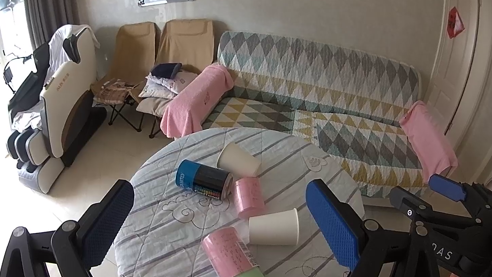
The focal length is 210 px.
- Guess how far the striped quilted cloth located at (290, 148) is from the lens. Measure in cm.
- The striped quilted cloth located at (290, 148) sits about 54.5 cm away.
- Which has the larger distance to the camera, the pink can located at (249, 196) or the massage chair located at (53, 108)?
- the massage chair
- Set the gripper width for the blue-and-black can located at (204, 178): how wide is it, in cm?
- 6.1 cm
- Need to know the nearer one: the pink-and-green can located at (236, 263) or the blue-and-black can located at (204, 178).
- That's the pink-and-green can.
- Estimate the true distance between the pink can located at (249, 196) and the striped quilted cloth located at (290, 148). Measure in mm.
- 233 mm
